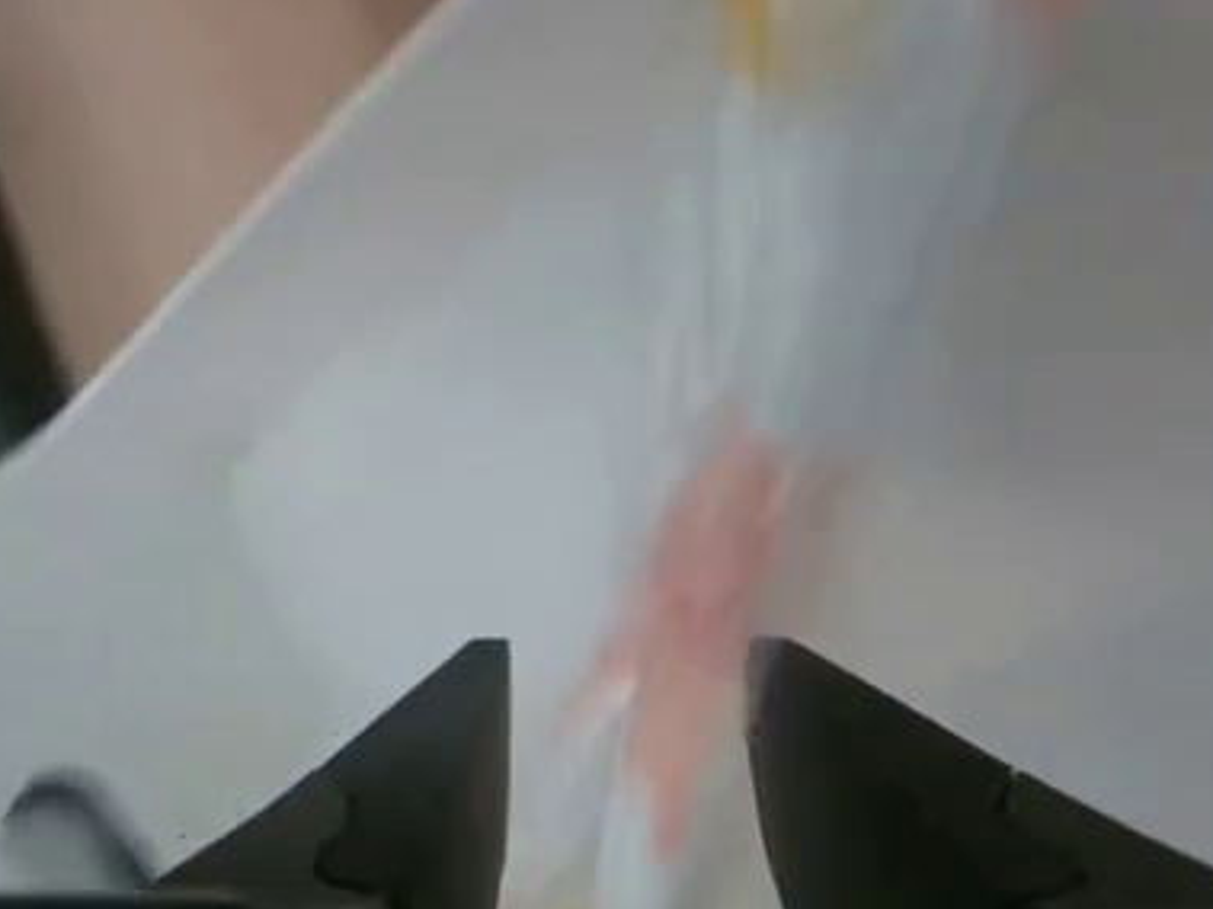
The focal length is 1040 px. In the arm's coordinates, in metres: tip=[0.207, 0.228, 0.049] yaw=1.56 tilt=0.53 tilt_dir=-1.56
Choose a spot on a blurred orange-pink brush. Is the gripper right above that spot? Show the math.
Blurred orange-pink brush: pixel (689, 609)
Going straight down, the gripper lands at: (799, 525)
Offset right in the picture ≈ -0.014 m
Offset up in the picture ≈ -0.014 m
Picture right, in the arm's axes = (cos(yaw), sin(yaw)) = (cos(1.56), sin(1.56)) = (0.011, 1.000)
Picture up, in the arm's axes = (-sin(yaw), cos(yaw)) = (-1.000, 0.011)
Move = offset right × picture right + offset up × picture up = -0.014 × (0.011, 1.000) + (-0.014) × (-1.000, 0.011) = (0.014, -0.014) m
Target = tip + move = (0.207, 0.228) + (0.014, -0.014) = (0.221, 0.214) m
Length of the move = √(0.014² + (-0.014)²) = 0.01980 m
Lined up (within 0.02 m)? 0.01980 < 0.02, so yes
